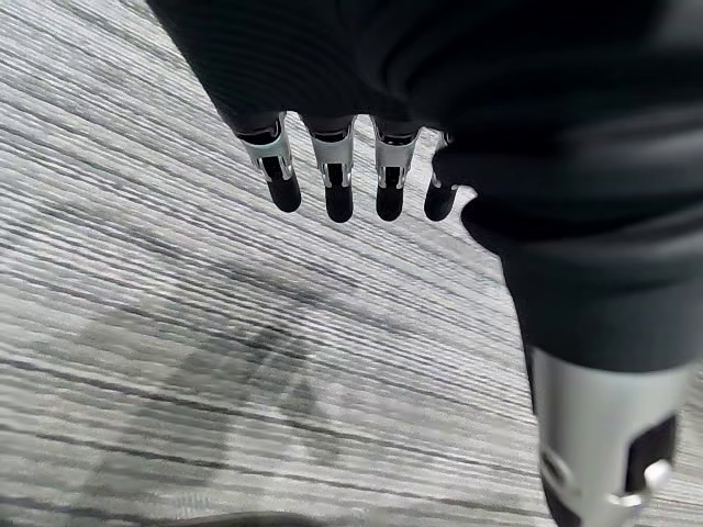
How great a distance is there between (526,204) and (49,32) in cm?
36.8

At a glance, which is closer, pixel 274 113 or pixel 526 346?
pixel 526 346

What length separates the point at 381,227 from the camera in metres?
0.35

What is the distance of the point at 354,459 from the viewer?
0.24 metres

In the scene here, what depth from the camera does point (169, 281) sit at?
8.89 inches

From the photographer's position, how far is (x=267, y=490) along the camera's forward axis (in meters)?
0.21

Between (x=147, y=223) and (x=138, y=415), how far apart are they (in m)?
0.12

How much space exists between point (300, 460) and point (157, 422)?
88 mm

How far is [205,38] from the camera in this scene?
71 mm

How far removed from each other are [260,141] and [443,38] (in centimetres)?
9.3

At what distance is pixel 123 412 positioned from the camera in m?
0.19

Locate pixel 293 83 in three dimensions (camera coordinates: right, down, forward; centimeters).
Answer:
(-1.5, -4.7, 8.0)

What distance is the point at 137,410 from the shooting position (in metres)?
0.19

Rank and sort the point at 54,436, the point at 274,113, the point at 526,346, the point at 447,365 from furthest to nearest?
the point at 447,365
the point at 54,436
the point at 274,113
the point at 526,346

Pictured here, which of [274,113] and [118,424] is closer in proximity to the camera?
[274,113]

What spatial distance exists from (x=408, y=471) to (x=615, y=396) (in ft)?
0.74

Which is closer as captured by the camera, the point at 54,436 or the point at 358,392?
the point at 54,436

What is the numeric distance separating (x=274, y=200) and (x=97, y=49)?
235 mm

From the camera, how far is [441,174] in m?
0.07

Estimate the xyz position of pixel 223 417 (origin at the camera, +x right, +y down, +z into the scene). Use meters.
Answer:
(-0.083, 0.082, 0.211)

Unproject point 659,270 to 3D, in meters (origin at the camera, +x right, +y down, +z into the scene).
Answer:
(0.042, -0.002, 0.049)

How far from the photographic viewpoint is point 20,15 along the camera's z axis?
244mm

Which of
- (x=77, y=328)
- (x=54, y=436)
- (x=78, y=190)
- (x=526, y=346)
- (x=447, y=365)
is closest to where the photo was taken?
(x=526, y=346)
